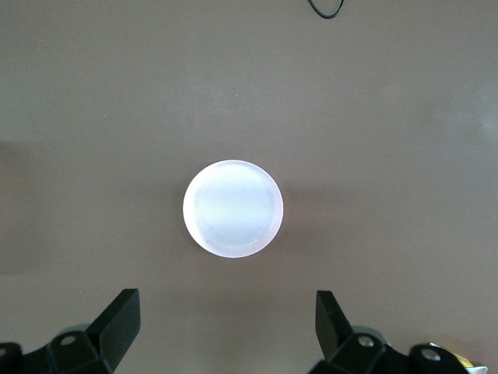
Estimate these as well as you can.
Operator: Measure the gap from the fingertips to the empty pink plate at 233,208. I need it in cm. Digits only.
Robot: 40.5
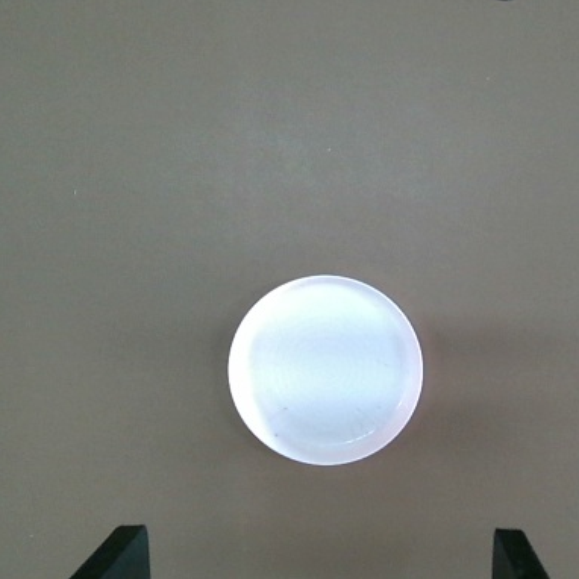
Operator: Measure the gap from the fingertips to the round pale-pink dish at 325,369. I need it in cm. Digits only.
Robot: 40.7
